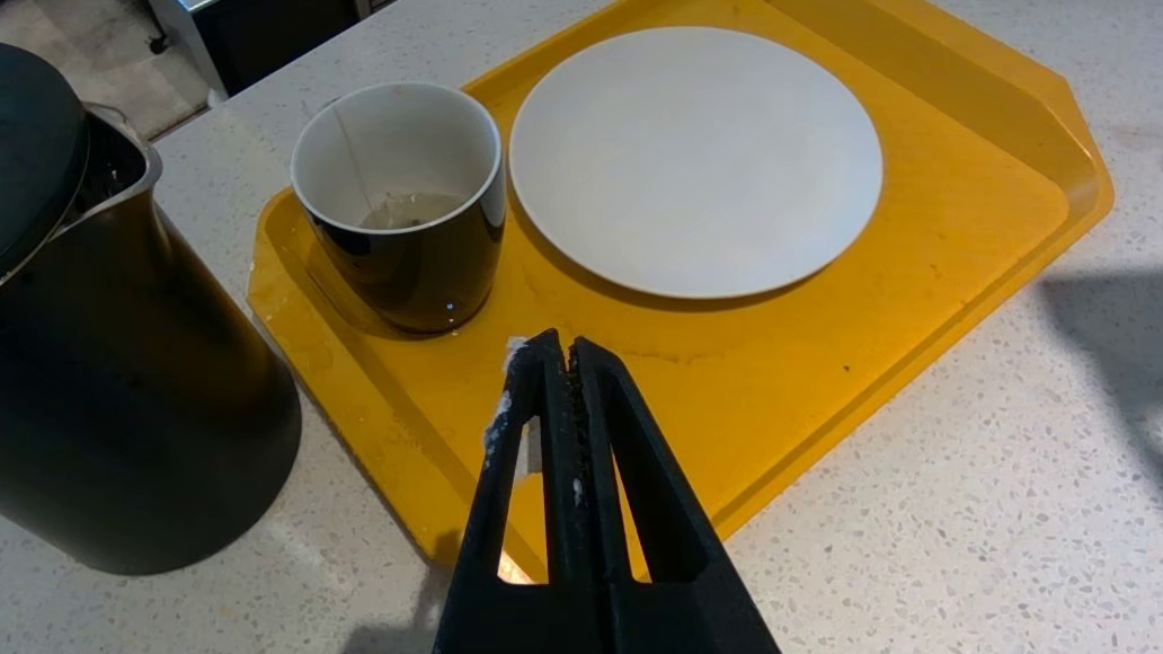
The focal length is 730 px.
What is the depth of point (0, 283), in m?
0.19
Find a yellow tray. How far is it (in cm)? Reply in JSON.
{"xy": [764, 371], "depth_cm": 35.6}
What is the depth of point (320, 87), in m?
0.47
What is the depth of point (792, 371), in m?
0.35
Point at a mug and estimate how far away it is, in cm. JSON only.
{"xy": [399, 146], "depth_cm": 34.2}
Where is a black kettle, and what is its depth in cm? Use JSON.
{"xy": [18, 345], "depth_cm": 20.1}
